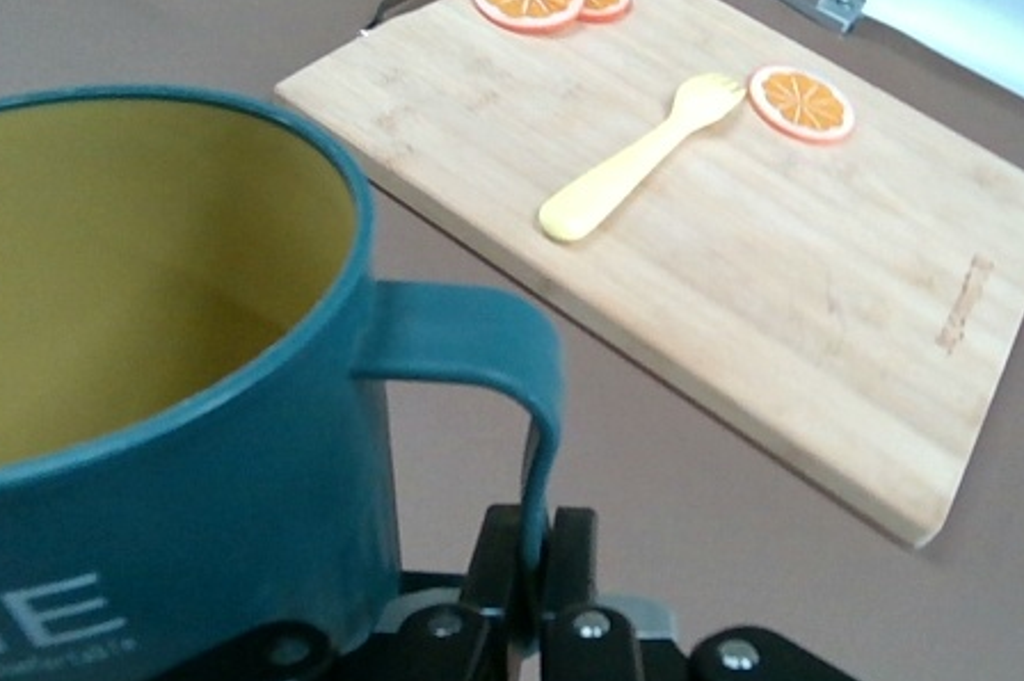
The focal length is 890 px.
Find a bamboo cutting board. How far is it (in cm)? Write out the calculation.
Position in the image: (828, 293)
Endpoints: (425, 7), (999, 378)
Size in pixels = √((999 - 425)² + (378 - 7)²) = 683 px
Real size ≈ 32.3 cm
Distance = focal length × real size / size in pixels = 890 × 32.3 / 683 = 42.1 cm
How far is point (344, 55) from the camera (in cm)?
41.5
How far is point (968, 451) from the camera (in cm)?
34.8
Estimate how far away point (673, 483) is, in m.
0.328
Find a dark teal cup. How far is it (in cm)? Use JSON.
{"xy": [133, 339], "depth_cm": 15.5}
